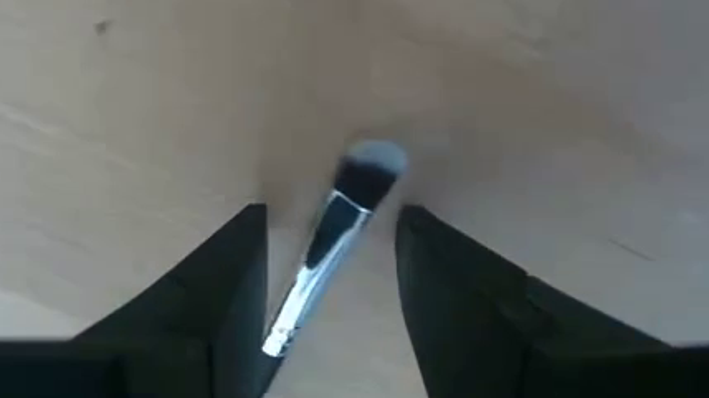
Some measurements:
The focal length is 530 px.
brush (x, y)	<344, 208>
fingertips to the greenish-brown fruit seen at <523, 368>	not found
